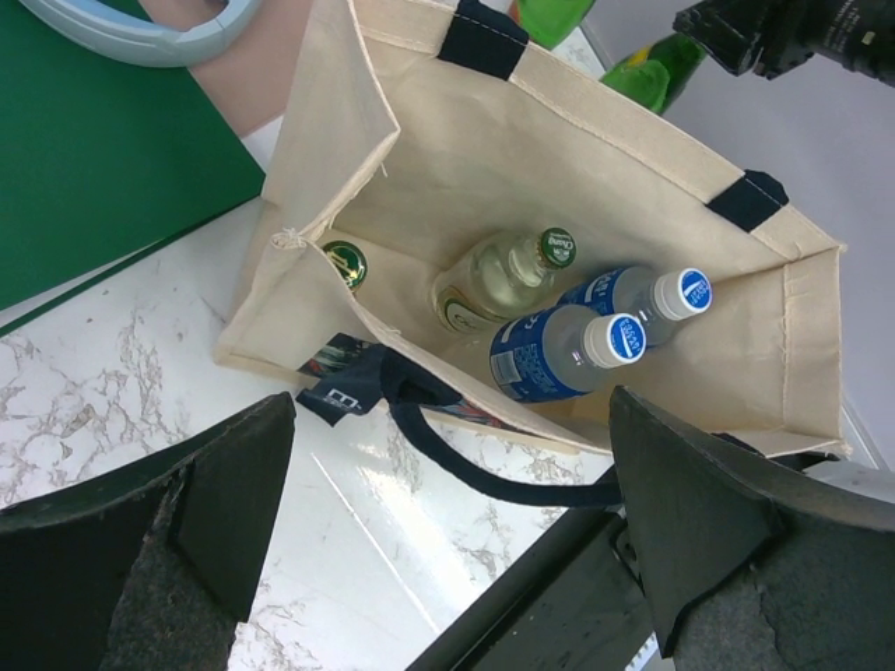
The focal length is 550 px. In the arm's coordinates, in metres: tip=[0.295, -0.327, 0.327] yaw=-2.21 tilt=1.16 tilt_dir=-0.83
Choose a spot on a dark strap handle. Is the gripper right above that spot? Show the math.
Dark strap handle: pixel (411, 387)
Where the gripper would land: (295, 448)
Offset right in the image ≈ 0.020 m
Offset up in the image ≈ 0.019 m
Image right, in the arm's axes = (cos(yaw), sin(yaw)) = (cos(-2.21), sin(-2.21)) = (-0.597, -0.803)
Image up, in the arm's axes = (-sin(yaw), cos(yaw)) = (0.803, -0.597)
Move = offset right * image right + offset up * image up = 0.020 * (-0.597, -0.803) + 0.019 * (0.803, -0.597) = (0.003, -0.027) m
Goal = tip + move = (0.295, -0.327) + (0.003, -0.027) = (0.298, -0.354) m
Length of the move = sqrt(0.003^2 + (-0.027)^2) = 0.027 m
Lined up (within 0.02 m)? 0.027 >= 0.02, so no
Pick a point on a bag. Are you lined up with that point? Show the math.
Bag: pixel (437, 133)
Where the gripper would land: (295, 448)
Offset right in the image ≈ 0.047 m
Offset up in the image ≈ 0.180 m
Image right, in the arm's axes = (cos(yaw), sin(yaw)) = (cos(-2.21), sin(-2.21)) = (-0.597, -0.803)
Image up, in the arm's axes = (-sin(yaw), cos(yaw)) = (0.803, -0.597)
Move = offset right * image right + offset up * image up = 0.047 * (-0.597, -0.803) + 0.180 * (0.803, -0.597) = (0.116, -0.145) m
Goal = tip + move = (0.295, -0.327) + (0.116, -0.145) = (0.411, -0.472) m
Length of the move = sqrt(0.116^2 + (-0.145)^2) = 0.186 m
Lined up (within 0.02 m)? 0.186 >= 0.02, so no
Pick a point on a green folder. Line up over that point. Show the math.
Green folder: pixel (119, 157)
Where the gripper would land: (295, 448)
Offset right in the image ≈ -0.141 m
Offset up in the image ≈ 0.197 m
Image right, in the arm's axes = (cos(yaw), sin(yaw)) = (cos(-2.21), sin(-2.21)) = (-0.597, -0.803)
Image up, in the arm's axes = (-sin(yaw), cos(yaw)) = (0.803, -0.597)
Move = offset right * image right + offset up * image up = -0.141 * (-0.597, -0.803) + 0.197 * (0.803, -0.597) = (0.242, -0.004) m
Goal = tip + move = (0.295, -0.327) + (0.242, -0.004) = (0.537, -0.331) m
Length of the move = sqrt(0.242^2 + (-0.004)^2) = 0.242 m
Lined up before moving (within 0.02 m)? 0.242 >= 0.02, so no
